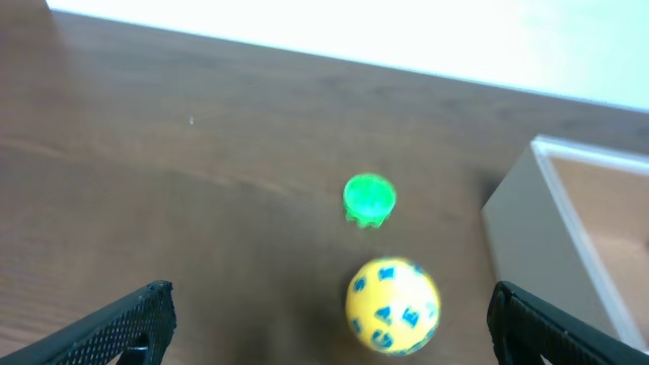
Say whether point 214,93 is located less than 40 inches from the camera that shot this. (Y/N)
Y.
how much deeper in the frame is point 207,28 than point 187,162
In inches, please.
Approx. 9.1 inches.
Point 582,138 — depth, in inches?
Approx. 20.0 inches.
